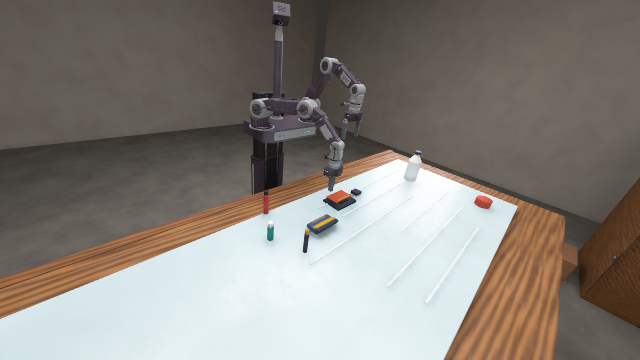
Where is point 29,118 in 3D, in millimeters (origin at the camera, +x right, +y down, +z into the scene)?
(-3948, -836, 3253)

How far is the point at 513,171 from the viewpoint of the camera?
384.0 centimetres

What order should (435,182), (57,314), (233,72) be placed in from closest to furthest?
(57,314) < (435,182) < (233,72)

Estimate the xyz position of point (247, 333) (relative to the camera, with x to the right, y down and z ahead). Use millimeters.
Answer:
(-211, 446, 696)

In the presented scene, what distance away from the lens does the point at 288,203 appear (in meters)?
1.310

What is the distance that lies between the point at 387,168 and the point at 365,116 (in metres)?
3.901

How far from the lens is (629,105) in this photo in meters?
2.882

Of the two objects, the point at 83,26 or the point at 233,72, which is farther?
the point at 233,72

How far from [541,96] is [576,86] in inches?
13.45

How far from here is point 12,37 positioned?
9.525 feet

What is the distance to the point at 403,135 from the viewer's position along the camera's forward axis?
16.374 feet

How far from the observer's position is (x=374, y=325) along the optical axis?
76.1 cm

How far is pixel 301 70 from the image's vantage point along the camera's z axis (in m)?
6.051

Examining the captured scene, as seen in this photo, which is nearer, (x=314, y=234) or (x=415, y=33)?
(x=314, y=234)

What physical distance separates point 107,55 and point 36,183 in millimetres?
2082

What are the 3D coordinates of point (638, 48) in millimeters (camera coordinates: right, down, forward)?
(3643, -1504, 2738)

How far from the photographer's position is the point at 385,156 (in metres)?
2.228

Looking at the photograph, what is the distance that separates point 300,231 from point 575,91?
4.258 metres

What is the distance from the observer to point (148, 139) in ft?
13.324

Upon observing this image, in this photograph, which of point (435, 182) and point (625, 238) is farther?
point (625, 238)

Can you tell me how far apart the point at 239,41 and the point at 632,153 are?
622.6 cm

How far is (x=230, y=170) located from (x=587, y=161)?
490.6cm

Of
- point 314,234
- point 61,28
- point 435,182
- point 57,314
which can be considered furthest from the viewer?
point 61,28
